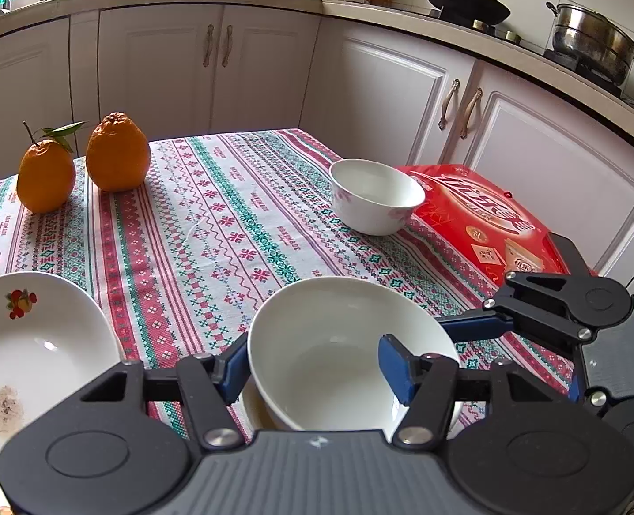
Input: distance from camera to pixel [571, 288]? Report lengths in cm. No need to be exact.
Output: 14 cm
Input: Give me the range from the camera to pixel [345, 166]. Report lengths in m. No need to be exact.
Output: 0.38 m
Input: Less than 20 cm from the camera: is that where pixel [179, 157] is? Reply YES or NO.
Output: NO
